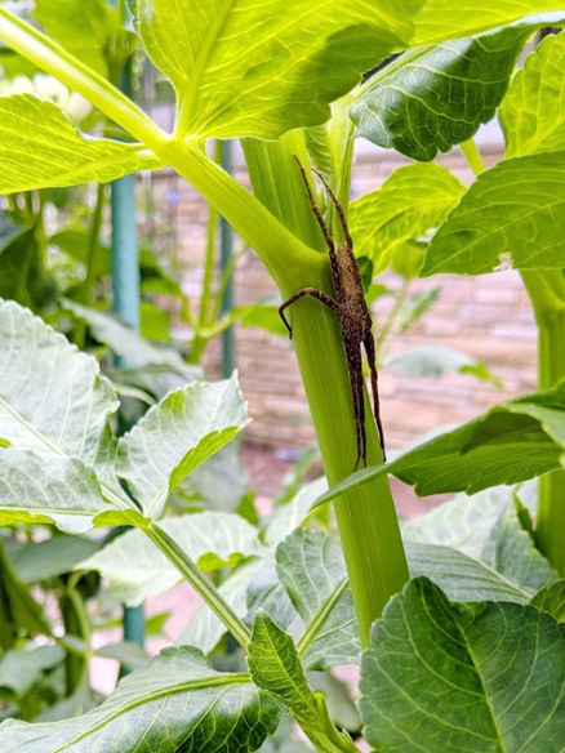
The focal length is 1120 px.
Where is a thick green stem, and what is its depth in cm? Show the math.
Pixel: (336, 411)
Edges: (274, 145), (366, 644)
Apparent span = sqrt((366 - 274)**2 + (644 - 145)**2) = 507 px
True span ~ 11.1 cm
Distance from the camera = focal length * true span / apparent span = 1120 * 11.1 / 507 = 24.5 cm
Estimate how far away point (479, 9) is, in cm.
23.1
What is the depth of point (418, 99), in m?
0.245
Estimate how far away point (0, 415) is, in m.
0.298
